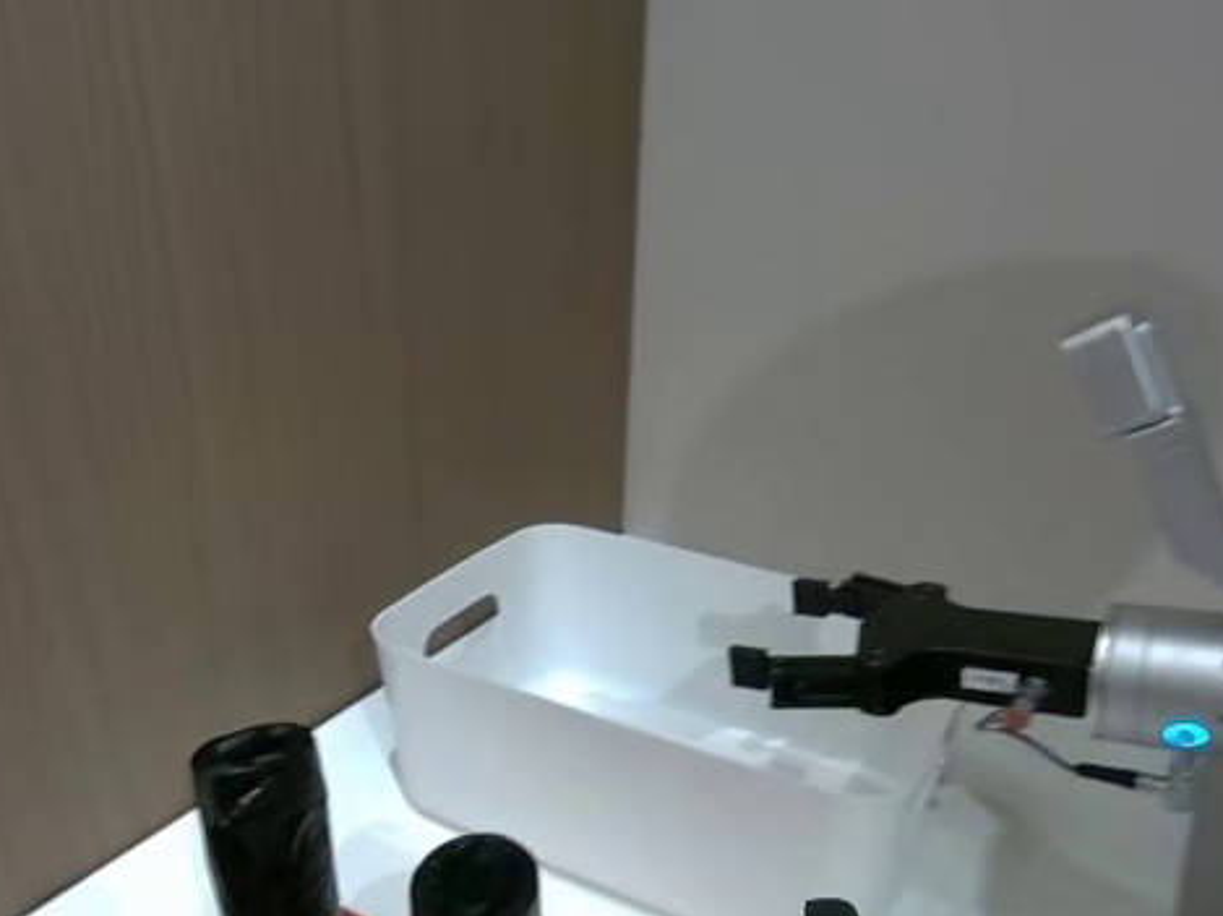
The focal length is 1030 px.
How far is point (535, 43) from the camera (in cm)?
68.6
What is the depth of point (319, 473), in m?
0.627
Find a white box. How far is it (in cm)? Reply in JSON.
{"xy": [567, 711], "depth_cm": 49.1}
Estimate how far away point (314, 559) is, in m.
0.642
